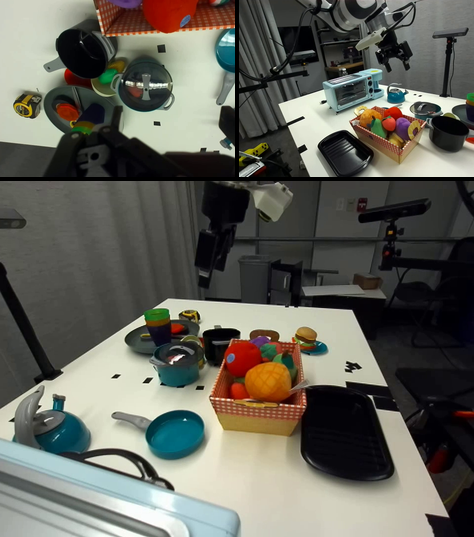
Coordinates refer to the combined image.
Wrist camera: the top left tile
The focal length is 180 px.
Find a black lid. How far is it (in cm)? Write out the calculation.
Position in the image: (134, 98)
Opposite edges: (125, 71), (167, 101)
Size in pixels = sqrt((167 - 125)**2 + (101 - 71)**2) = 52 px
Actual size ~ 11.6 cm
Depth = focal length * actual size / size in pixels = 180 * 11.6 / 52 = 40.2 cm
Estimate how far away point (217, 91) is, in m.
0.47
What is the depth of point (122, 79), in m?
0.39
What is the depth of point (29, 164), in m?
1.19
